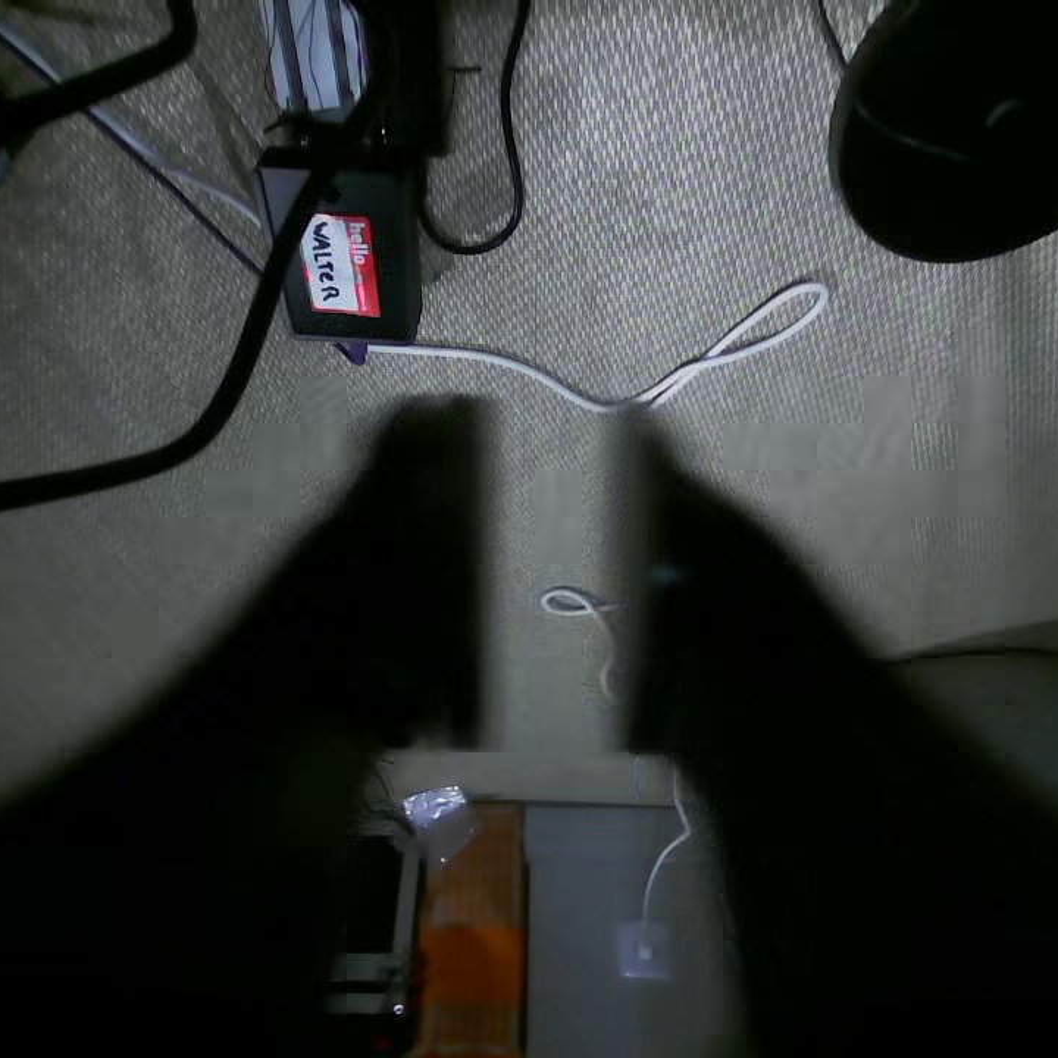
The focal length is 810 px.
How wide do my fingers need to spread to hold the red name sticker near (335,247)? Approximately 5.1 centimeters.
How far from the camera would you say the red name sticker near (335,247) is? Depth: 56.6 centimeters.
